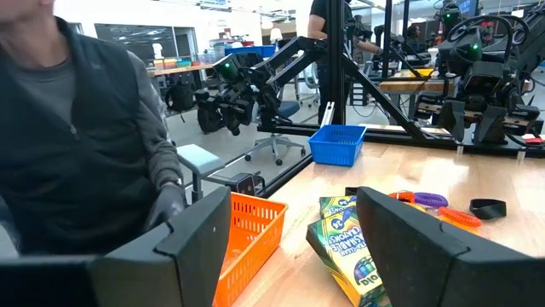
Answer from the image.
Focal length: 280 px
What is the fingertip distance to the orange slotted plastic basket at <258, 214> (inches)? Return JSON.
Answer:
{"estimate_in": 11.7}
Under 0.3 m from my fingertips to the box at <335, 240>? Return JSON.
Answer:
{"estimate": true}
